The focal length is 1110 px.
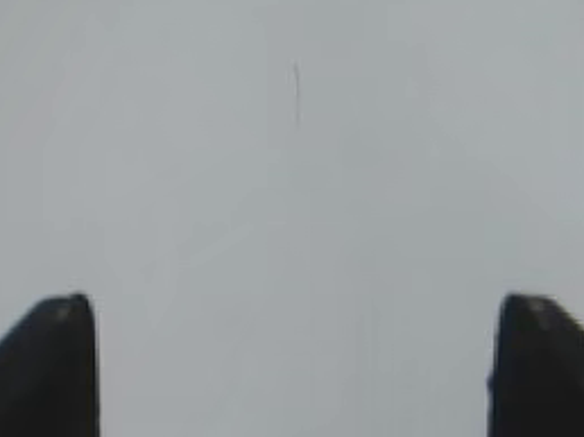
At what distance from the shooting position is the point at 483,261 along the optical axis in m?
0.425

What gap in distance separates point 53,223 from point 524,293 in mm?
178

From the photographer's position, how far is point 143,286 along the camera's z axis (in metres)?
0.413

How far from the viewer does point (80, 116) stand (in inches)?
18.08

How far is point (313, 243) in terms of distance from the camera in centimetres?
42.6

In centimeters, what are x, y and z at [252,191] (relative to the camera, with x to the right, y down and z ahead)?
(-1.6, -1.1, 43.9)

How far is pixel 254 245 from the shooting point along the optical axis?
0.425 meters

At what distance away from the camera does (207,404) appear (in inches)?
15.26

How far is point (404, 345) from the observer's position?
0.403 metres

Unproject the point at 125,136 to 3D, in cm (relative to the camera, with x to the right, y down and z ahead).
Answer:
(-6.8, -3.3, 45.4)

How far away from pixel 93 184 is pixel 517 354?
1.133ft

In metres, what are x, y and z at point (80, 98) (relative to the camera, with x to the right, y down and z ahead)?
(-0.089, -0.050, 0.465)

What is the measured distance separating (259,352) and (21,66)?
0.559 ft

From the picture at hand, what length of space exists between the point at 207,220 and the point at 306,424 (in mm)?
90

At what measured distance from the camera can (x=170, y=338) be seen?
40.1 cm

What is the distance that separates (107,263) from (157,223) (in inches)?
1.00

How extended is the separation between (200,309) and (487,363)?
4.05 inches

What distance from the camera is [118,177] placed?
44.2 centimetres
